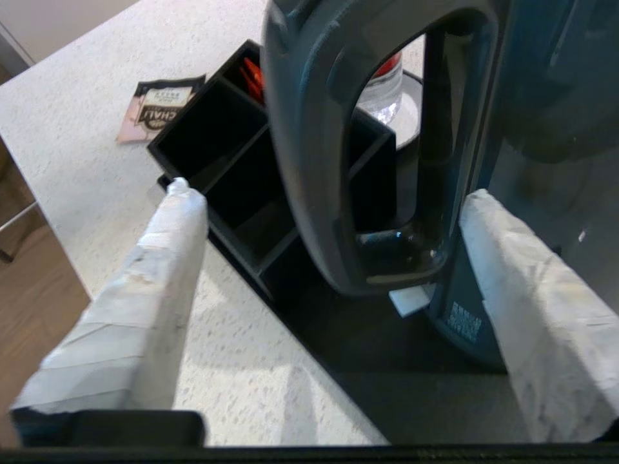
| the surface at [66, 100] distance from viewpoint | 50.2 centimetres |
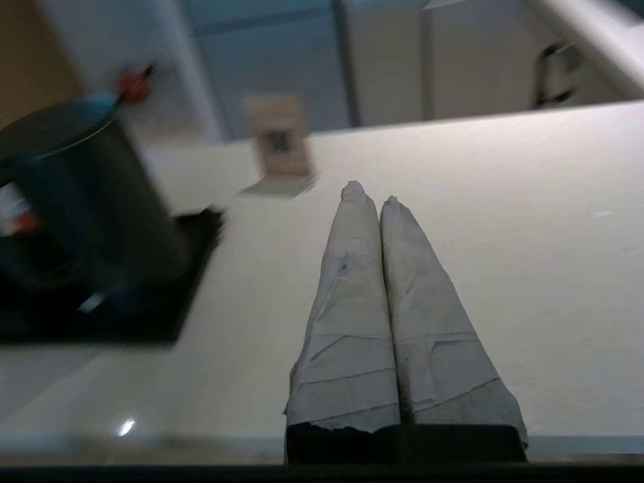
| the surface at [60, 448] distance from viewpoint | 46.7 centimetres |
